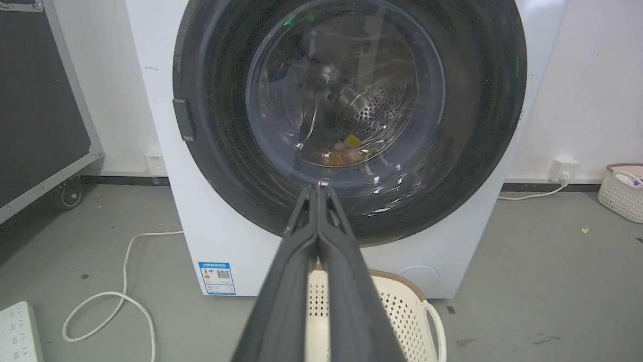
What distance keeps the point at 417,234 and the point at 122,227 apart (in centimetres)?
95.4

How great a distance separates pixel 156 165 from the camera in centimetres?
106.0

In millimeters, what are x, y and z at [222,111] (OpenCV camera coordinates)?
(-151, -105, 394)

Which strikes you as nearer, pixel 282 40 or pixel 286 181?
pixel 282 40

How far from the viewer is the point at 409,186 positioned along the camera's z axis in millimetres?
442

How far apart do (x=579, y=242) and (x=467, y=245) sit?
2.111 ft

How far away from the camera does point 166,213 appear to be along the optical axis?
957mm

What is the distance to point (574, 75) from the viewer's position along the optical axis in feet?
2.905

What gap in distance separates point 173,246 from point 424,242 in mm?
734

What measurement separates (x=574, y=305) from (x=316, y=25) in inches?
35.66

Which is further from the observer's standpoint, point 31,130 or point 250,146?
point 31,130

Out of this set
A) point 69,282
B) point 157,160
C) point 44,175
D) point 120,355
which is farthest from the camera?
point 157,160

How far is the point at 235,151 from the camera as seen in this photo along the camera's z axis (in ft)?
1.378

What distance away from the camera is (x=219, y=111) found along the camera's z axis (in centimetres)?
39.2

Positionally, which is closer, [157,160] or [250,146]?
[250,146]

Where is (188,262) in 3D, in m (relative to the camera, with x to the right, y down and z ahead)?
(-0.387, 0.239, 0.753)

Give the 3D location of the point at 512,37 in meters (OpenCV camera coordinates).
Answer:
(0.238, -0.180, 0.312)

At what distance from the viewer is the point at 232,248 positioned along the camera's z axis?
1.810 ft

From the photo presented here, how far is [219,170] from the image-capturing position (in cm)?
42.5

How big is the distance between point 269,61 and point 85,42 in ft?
2.998

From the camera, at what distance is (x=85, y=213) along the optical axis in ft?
3.119

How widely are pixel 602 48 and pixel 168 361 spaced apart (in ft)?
5.156

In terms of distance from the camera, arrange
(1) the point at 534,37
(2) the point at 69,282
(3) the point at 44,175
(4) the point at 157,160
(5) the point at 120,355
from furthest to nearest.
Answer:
(4) the point at 157,160, (3) the point at 44,175, (2) the point at 69,282, (5) the point at 120,355, (1) the point at 534,37
